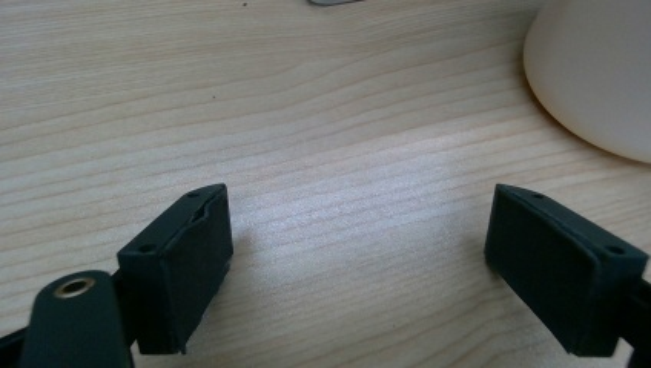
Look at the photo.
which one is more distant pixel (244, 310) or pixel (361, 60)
I'd go with pixel (361, 60).
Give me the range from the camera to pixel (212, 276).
Close to 7.7 cm.
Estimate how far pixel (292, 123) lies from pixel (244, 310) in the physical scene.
They're about 6.8 cm apart.
